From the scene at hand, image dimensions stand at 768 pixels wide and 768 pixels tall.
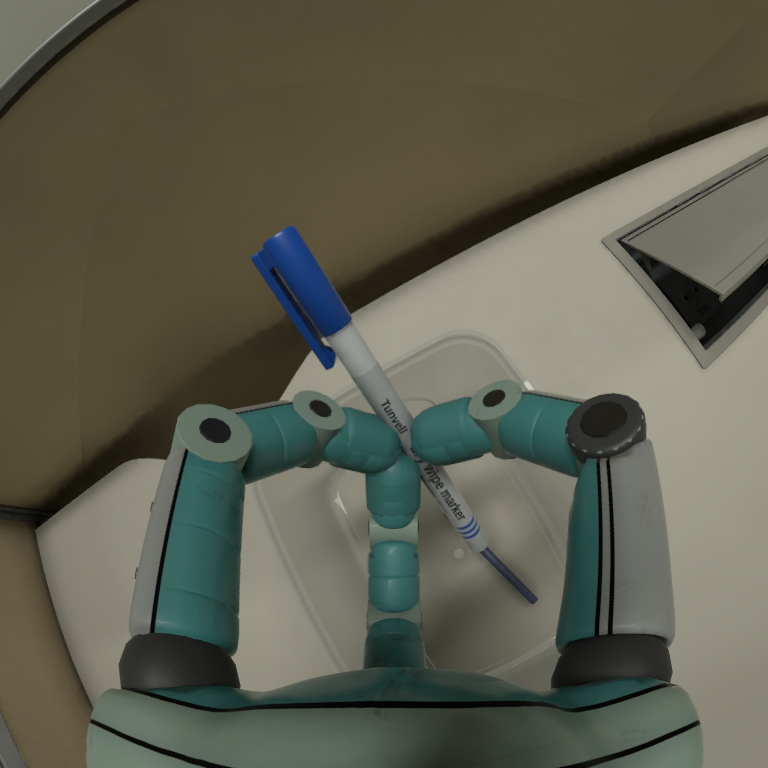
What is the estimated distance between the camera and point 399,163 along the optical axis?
0.638ft

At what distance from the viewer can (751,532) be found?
0.16m

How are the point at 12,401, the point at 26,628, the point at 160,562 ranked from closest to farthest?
the point at 160,562 → the point at 12,401 → the point at 26,628

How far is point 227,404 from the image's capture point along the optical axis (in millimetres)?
324

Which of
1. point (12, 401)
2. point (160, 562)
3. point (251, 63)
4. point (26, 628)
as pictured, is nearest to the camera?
point (160, 562)

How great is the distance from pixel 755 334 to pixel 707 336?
0.12 meters

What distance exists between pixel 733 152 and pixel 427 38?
391mm

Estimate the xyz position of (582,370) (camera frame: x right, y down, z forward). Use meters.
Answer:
(0.124, -0.008, 0.221)

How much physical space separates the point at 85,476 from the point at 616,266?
1.606 ft

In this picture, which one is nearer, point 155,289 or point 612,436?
point 612,436

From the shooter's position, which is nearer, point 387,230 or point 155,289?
point 155,289

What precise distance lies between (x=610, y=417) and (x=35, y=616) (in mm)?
462

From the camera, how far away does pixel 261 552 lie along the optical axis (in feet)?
0.74

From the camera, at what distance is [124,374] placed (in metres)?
0.22

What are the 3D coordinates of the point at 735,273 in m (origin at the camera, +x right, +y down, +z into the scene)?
(0.230, -0.072, 0.173)

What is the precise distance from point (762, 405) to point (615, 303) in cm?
13.9

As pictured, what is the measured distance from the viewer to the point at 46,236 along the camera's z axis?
118 mm

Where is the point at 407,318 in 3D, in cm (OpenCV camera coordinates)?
(1.6, -4.3, 25.5)

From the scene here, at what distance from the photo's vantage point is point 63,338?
0.17 meters

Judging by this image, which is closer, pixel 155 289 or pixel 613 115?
pixel 155 289

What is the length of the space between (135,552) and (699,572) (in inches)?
15.72

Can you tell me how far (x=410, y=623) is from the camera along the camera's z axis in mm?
107

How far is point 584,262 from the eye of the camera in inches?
9.53
